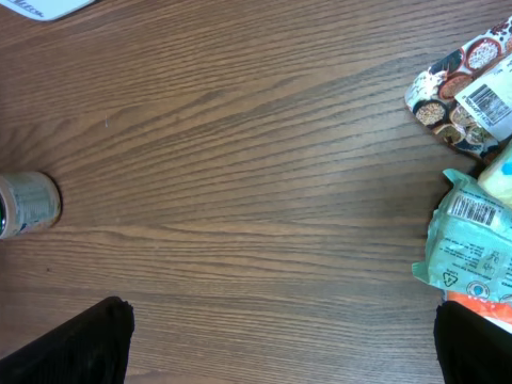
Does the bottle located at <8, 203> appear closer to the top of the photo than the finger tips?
yes
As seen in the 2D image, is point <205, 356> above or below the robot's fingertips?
below
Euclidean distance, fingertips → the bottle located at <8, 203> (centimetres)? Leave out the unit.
36.4
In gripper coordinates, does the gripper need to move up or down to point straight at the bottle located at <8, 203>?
down
